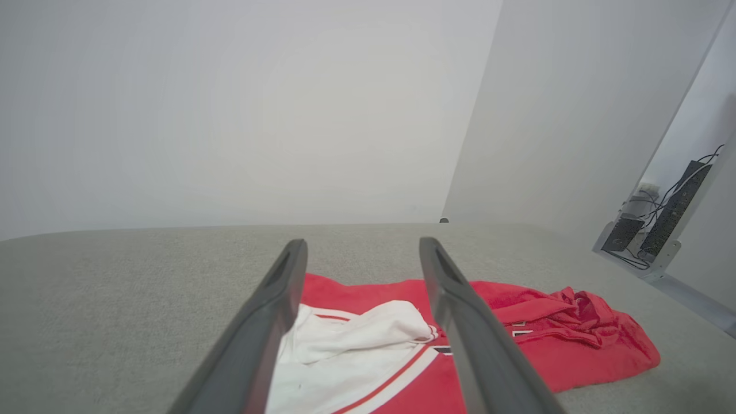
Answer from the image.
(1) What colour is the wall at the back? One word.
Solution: White
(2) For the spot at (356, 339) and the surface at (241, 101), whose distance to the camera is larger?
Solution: surface at (241, 101)
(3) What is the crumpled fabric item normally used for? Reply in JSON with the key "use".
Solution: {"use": "wearing as clothing"}
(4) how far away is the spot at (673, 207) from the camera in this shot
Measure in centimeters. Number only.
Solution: 123.5
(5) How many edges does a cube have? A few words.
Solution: It has twelve edges.
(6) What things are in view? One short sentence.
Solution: A red and white garment, two gripper fingers, black electrical devices with cables, a grey surface and pale walls.
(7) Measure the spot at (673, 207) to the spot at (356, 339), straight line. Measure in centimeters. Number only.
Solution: 173.6
